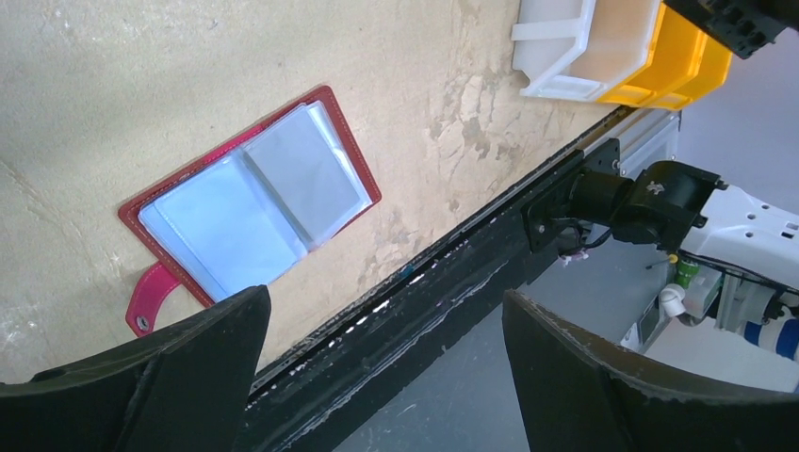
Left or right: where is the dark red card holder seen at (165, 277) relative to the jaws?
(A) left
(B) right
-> A
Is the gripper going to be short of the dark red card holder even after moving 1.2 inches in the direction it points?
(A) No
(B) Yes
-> B
